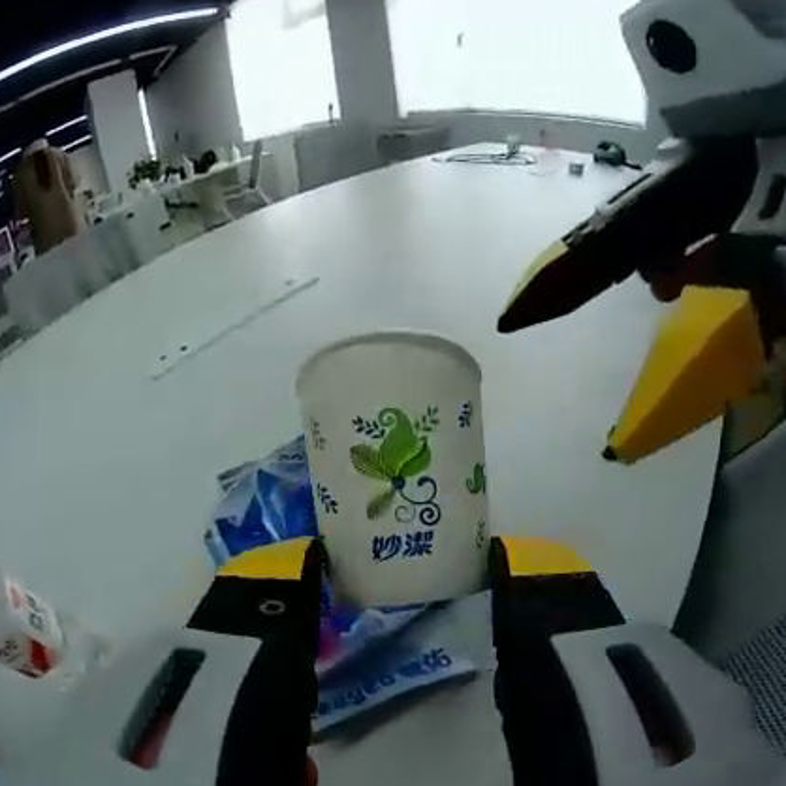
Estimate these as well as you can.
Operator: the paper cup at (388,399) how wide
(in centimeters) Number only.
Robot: 5.2
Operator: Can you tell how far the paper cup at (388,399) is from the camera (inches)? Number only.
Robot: 4.3
